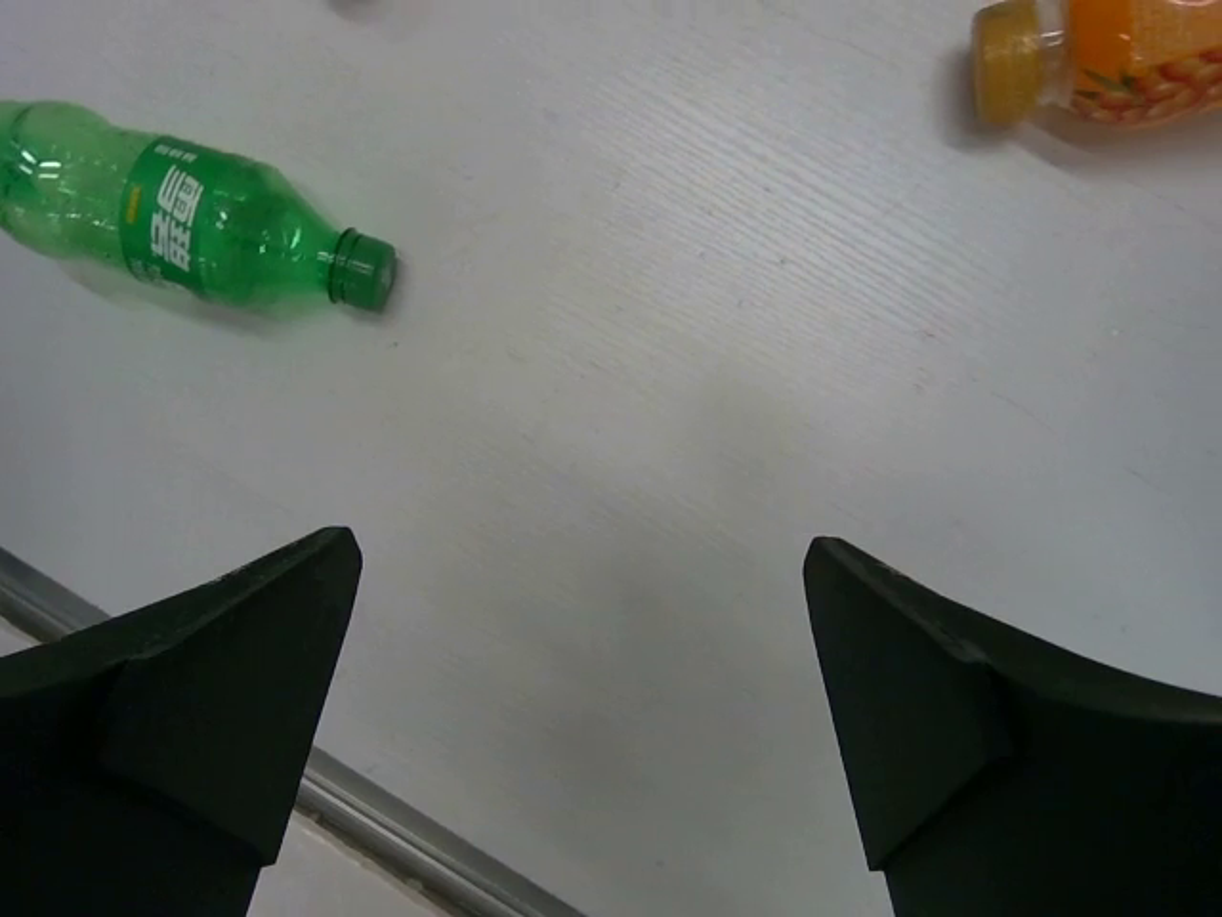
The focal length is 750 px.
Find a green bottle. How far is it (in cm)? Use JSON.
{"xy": [205, 220], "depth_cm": 28.6}
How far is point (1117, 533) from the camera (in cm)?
29.7
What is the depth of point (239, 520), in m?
0.353
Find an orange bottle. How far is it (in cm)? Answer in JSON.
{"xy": [1121, 62], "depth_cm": 24.2}
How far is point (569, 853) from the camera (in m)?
0.341
